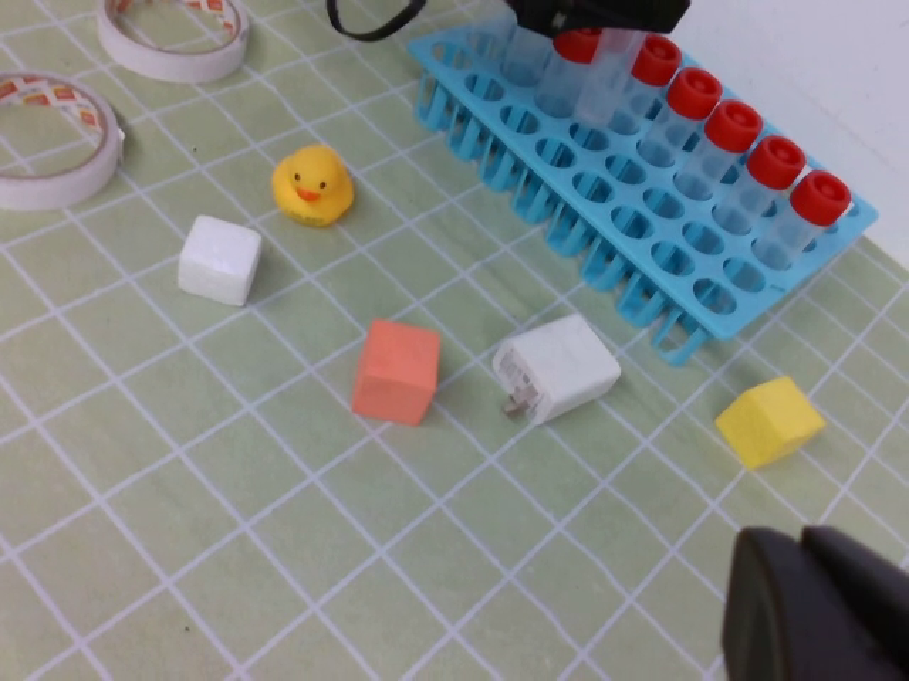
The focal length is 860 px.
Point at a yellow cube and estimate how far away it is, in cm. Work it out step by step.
Position in the image: (767, 420)
Edge pixels: (733, 449), (804, 395)
Apparent size = sqrt((804 - 733)**2 + (449 - 395)**2) = 89 px
True size ~ 5.1 cm
Depth = focal length * true size / apparent size = 860 * 5.1 / 89 = 49.3 cm
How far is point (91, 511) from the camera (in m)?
0.387
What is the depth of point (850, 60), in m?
0.642
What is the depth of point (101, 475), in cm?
39.7
